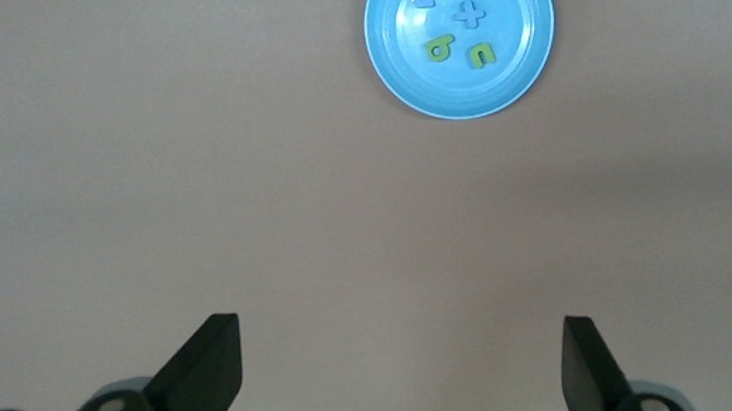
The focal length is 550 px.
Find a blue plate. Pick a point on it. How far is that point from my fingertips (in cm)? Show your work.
Where the fingertips would meet: at (401, 347), depth ≈ 16.4 cm
Blue plate: at (461, 7), depth ≈ 59.2 cm
Forward = object depth − fingertip depth = 59.2 − 16.4 = 42.8 cm
Right of the fingertips ≈ 3.8 cm
Down from the fingertips ≈ -20.5 cm
Total distance = √(forward² + right² + down²) = √(42.8² + 3.8² + (-20.5)²) = 47.6 cm
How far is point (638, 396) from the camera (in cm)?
10.9
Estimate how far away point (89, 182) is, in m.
0.645
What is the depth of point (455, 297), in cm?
65.7
